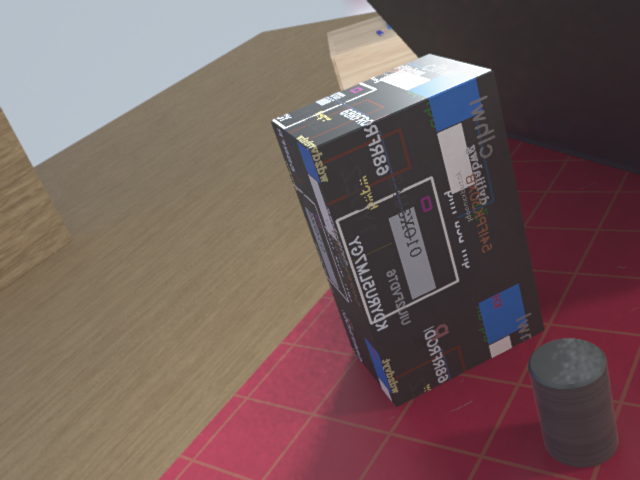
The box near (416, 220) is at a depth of 36 cm.
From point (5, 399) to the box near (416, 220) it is 216 cm.
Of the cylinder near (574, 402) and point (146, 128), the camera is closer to the cylinder near (574, 402).
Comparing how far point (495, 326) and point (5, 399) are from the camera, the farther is point (5, 399).
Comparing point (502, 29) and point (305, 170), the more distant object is point (502, 29).
